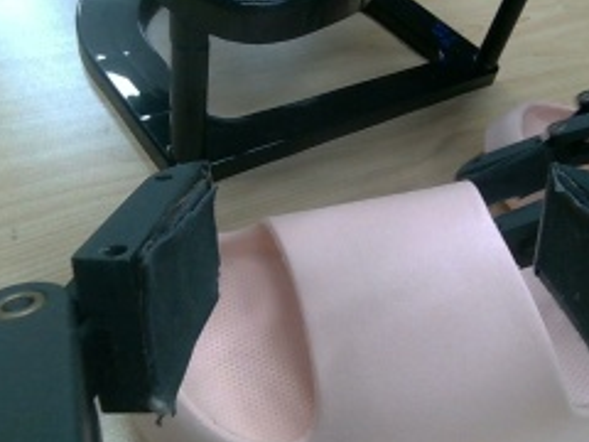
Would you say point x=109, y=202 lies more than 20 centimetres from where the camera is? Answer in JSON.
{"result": true}
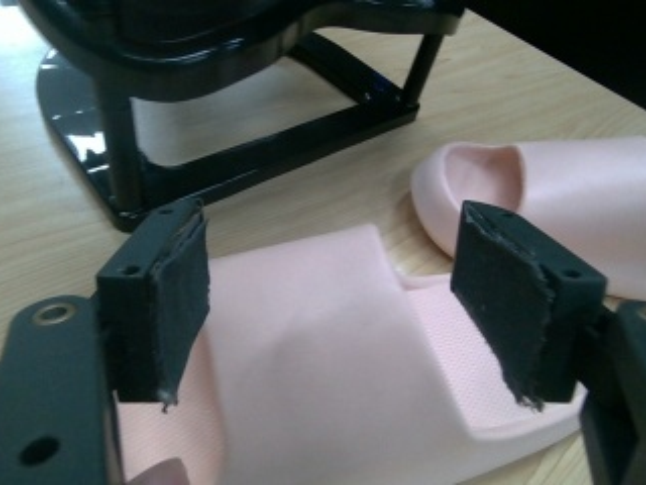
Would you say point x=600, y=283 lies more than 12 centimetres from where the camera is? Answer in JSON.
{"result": false}
